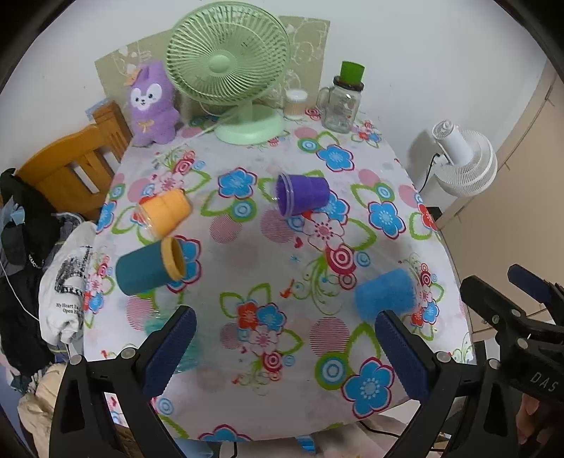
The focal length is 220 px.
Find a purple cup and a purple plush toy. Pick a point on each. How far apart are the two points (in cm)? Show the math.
Purple cup: at (298, 193), depth ≈ 31.1 cm
Purple plush toy: at (155, 116), depth ≈ 37.8 cm
Gap in the image plane ≈ 39.7 cm
Depth gap = 37.8 - 31.1 = 6.7 cm
Straight-line distance = sqrt(gap in the image plane^2 + depth gap^2) = sqrt(39.7^2 + 6.7^2) = 40.3 cm
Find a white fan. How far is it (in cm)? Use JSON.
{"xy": [461, 175], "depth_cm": 53.1}
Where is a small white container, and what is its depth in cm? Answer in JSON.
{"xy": [296, 97], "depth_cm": 44.4}
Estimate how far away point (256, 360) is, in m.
0.263
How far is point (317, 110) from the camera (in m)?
0.537
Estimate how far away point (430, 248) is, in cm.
35.3
